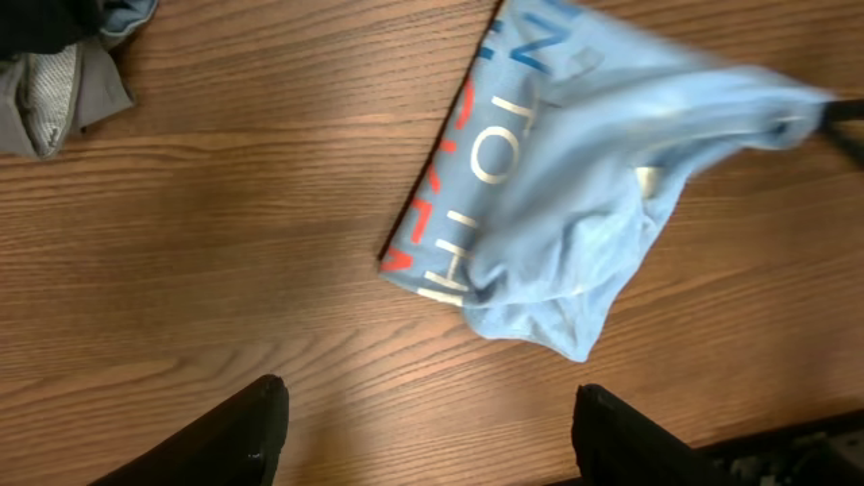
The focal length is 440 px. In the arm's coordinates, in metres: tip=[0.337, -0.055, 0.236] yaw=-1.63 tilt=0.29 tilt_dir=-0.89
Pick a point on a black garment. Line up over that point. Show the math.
Black garment: at (43, 24)
Where the gripper would land: (361, 205)
Offset right in the image ≈ -0.126 m
Offset up in the image ≈ 0.095 m
Image right, in the arm's axes = (cos(yaw), sin(yaw)) = (cos(-1.63), sin(-1.63)) = (-0.059, -0.998)
Image up, in the arm's axes = (-sin(yaw), cos(yaw)) = (0.998, -0.059)
Move = offset right × image right + offset up × image up = -0.126 × (-0.059, -0.998) + 0.095 × (0.998, -0.059) = (0.102, 0.120) m
Target = tip + move = (0.337, -0.055) + (0.102, 0.120) = (0.439, 0.065) m
Length of the move = √(0.102² + 0.120²) = 0.157 m
Lined up before moving (within 0.02 m)? 0.157 ≥ 0.02, so no
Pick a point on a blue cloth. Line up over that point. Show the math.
Blue cloth: at (601, 112)
Where the gripper would land: (361, 205)
Offset right in the image ≈ 0.167 m
Offset up in the image ≈ 0.068 m
Image right, in the arm's axes = (cos(yaw), sin(yaw)) = (cos(-1.63), sin(-1.63)) = (-0.059, -0.998)
Image up, in the arm's axes = (-sin(yaw), cos(yaw)) = (0.998, -0.059)
Move = offset right × image right + offset up × image up = 0.167 × (-0.059, -0.998) + 0.068 × (0.998, -0.059) = (0.058, -0.171) m
Target = tip + move = (0.337, -0.055) + (0.058, -0.171) = (0.395, -0.226) m
Length of the move = √(0.058² + (-0.171)²) = 0.181 m
Lined up before moving (within 0.02 m)? 0.181 ≥ 0.02, so no
